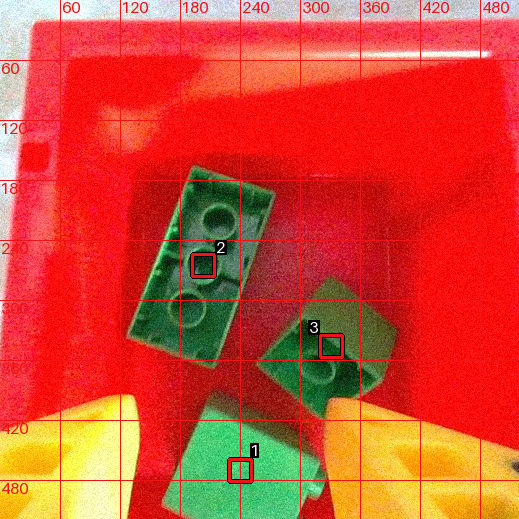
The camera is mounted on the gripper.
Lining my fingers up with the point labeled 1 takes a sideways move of 3 mm to the right.
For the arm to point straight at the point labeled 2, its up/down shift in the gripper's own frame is 6 mm up.
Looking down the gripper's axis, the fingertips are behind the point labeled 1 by 17 mm.
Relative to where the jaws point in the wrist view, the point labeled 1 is 39 mm down.
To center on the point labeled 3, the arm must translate right.
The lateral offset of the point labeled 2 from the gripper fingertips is 10 mm to the left.
